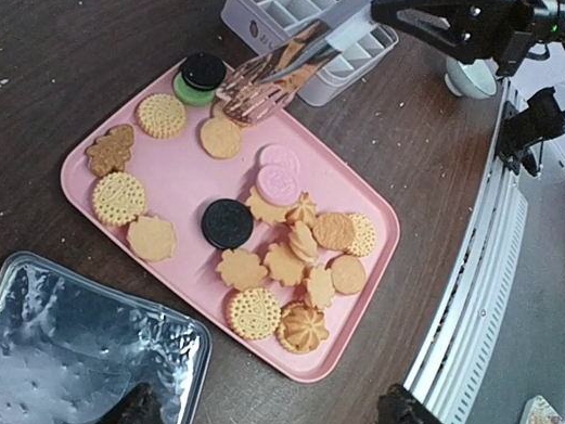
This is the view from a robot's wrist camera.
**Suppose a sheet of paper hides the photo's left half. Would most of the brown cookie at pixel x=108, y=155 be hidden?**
yes

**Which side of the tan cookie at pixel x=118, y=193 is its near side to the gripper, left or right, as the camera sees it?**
right

